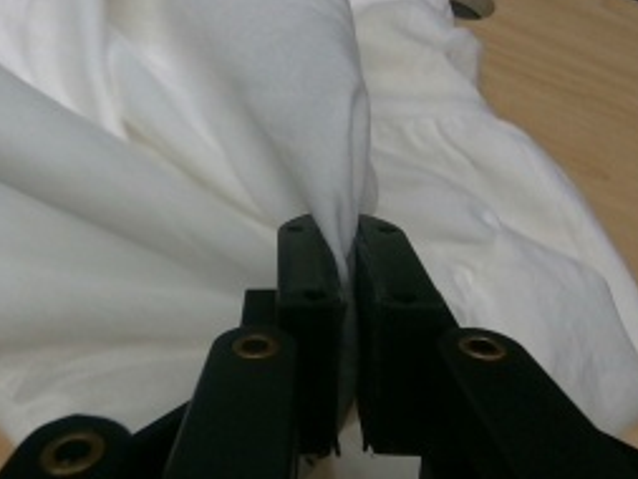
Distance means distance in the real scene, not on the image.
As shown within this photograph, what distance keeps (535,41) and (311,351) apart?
1.111ft

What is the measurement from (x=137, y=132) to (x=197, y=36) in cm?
4.0

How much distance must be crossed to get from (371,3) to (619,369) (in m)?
0.209

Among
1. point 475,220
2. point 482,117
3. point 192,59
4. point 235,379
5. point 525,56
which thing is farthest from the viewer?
point 525,56

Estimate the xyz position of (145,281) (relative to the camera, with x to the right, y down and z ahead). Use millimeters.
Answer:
(-56, 13, 174)

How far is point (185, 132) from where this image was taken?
18.4cm

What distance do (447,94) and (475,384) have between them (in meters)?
0.222

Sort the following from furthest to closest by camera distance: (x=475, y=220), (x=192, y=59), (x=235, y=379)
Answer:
(x=475, y=220) > (x=192, y=59) > (x=235, y=379)

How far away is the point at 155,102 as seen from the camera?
187 millimetres

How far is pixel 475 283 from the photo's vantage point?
8.39 inches

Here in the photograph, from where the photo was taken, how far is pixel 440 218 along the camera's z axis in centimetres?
22.6

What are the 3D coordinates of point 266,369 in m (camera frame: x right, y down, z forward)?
(-0.007, 0.016, 0.067)

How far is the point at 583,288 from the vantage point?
0.224 metres

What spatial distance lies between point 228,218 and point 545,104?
0.742ft

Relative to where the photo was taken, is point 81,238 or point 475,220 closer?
point 81,238

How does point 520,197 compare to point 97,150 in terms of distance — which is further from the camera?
point 520,197

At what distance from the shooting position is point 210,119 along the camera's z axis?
184mm

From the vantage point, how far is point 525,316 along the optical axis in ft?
0.688

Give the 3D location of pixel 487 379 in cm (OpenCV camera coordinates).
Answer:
(2.0, 1.7, 6.7)

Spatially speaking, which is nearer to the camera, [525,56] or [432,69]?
[432,69]

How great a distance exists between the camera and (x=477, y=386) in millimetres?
66

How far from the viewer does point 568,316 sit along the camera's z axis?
0.708 ft

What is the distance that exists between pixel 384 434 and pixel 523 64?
31.2 cm
